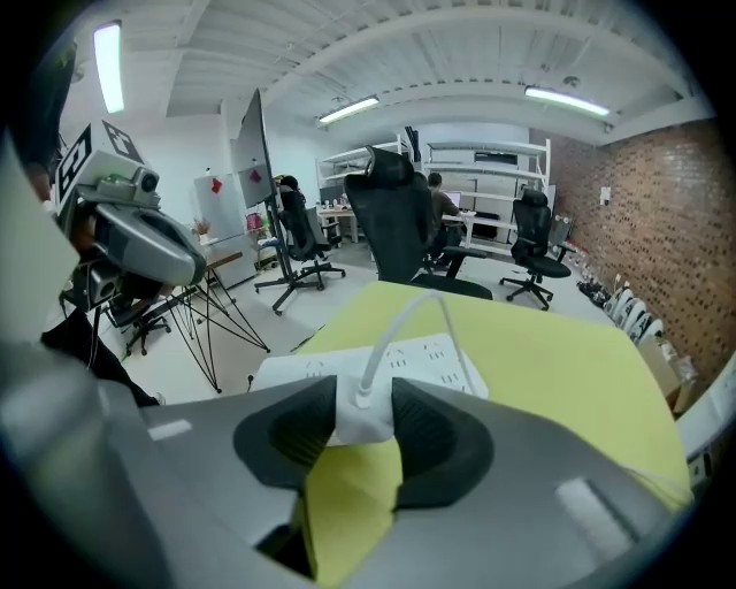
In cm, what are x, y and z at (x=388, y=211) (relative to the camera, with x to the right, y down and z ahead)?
(9.3, -35.5, 71.8)

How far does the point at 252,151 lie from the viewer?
87.8cm

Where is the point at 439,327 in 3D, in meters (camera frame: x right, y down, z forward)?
(0.106, 0.051, 0.239)

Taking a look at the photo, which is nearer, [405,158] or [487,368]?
[487,368]

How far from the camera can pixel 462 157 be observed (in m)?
3.414

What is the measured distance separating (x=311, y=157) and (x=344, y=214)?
196.7 centimetres

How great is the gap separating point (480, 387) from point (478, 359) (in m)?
0.064

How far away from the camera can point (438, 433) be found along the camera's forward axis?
0.173ft

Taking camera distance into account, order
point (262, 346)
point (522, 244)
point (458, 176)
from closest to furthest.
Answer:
point (262, 346), point (522, 244), point (458, 176)

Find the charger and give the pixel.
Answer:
(363, 417)

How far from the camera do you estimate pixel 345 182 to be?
56.5 centimetres

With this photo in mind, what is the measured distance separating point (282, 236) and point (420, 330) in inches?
64.99

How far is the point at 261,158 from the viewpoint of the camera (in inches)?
31.74

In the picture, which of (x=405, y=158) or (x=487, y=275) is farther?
(x=487, y=275)

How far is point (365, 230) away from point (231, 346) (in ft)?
4.546

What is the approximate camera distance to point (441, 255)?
6.653 feet

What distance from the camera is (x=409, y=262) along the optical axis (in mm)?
883

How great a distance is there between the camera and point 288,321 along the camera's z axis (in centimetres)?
142.8
